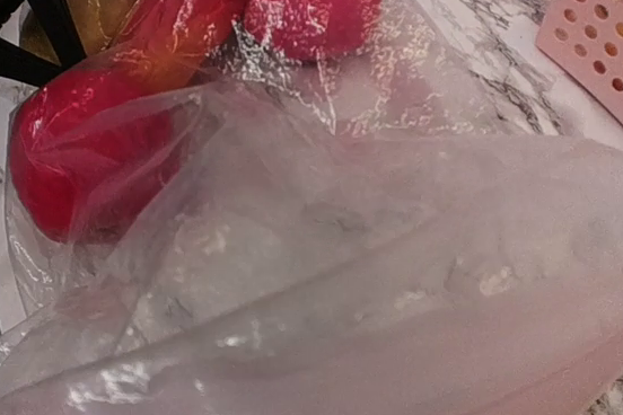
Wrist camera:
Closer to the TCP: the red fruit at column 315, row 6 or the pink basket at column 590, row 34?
The red fruit

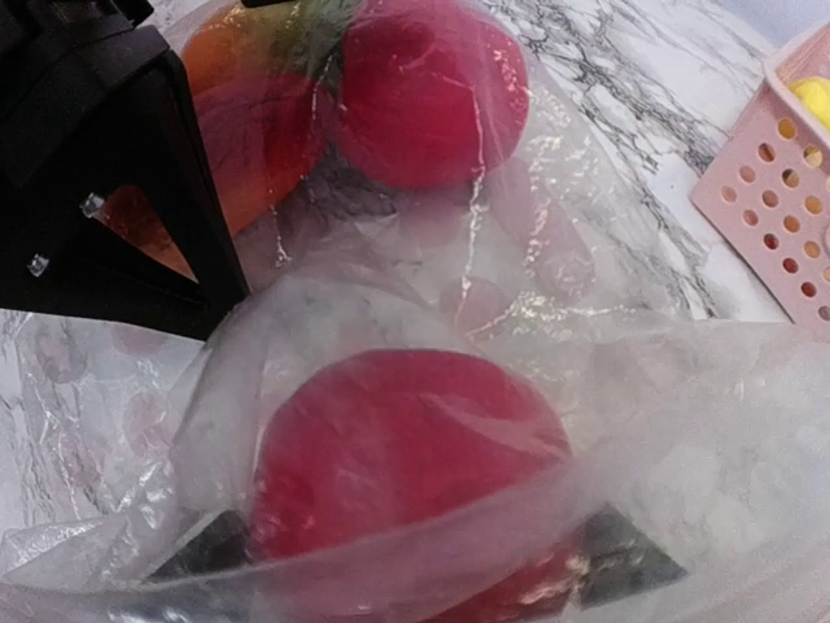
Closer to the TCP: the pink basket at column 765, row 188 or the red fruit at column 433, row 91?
The red fruit

